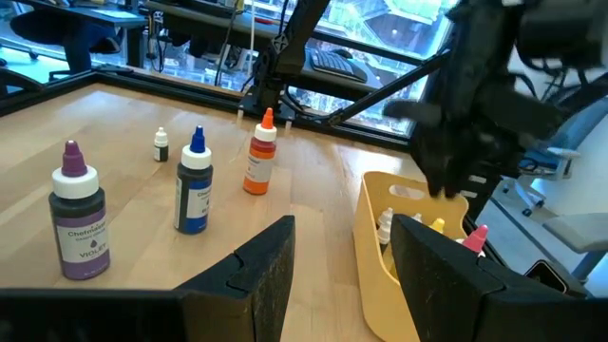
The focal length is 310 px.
If a hook dragged the blue-capped bottle at pixel x=195, y=169 horizontally until it reached the nearer side edge of the picture, would it move left or right?
Answer: left
Hit the purple-capped bottle at pixel x=77, y=199 from its left side, as seen in the image: would it move toward the picture's middle?
Answer: yes
Is it untrue that the purple-capped bottle at pixel x=77, y=199 is not right of the blue-capped bottle at pixel x=195, y=169?
Answer: no
